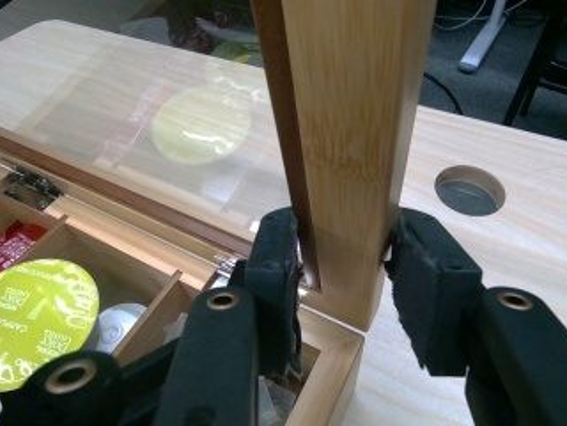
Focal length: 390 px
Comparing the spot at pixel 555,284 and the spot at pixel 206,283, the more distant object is the spot at pixel 555,284.
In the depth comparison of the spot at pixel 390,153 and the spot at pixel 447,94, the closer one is the spot at pixel 390,153.
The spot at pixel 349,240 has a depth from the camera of 3.3 inches.
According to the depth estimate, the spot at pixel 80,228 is 7.3 inches from the camera.
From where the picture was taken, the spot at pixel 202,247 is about 6.4 inches away.
